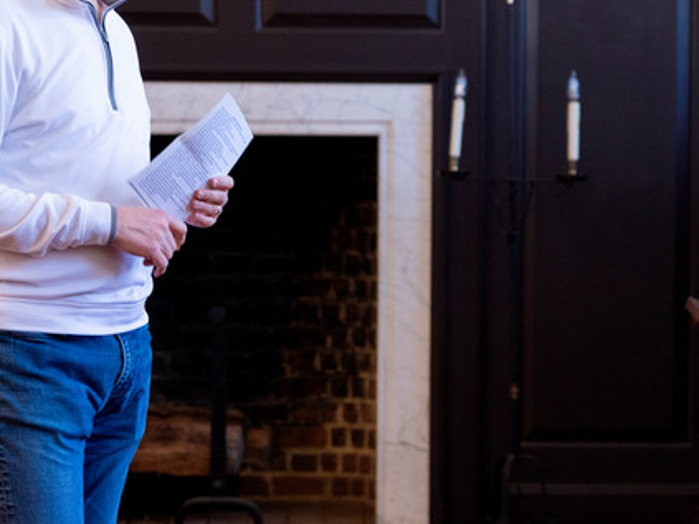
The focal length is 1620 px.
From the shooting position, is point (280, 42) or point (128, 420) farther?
point (280, 42)

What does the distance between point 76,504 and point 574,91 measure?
7.62ft

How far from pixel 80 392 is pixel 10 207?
30 cm

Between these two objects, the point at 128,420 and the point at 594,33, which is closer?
the point at 128,420

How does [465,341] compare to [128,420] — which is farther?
[465,341]

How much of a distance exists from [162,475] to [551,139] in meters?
1.71

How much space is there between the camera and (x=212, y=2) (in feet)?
15.9

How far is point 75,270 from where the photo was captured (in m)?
2.46

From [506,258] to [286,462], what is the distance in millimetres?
1116

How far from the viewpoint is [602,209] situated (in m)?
4.86

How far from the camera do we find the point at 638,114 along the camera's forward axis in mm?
4817

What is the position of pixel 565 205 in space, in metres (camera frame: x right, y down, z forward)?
(0.65, -0.17, 4.86)

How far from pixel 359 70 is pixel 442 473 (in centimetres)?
124

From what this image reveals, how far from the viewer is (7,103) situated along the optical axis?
2.41 m

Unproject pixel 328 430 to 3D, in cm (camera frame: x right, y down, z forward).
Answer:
(-7, 55, 545)

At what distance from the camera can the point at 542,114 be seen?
484 centimetres

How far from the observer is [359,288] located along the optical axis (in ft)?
17.6

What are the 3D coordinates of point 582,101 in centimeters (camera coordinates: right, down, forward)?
(70, -48, 484)

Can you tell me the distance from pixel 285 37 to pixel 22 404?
8.51 ft

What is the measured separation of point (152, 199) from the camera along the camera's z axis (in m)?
2.54

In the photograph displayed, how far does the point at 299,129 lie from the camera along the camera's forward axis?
16.0 feet
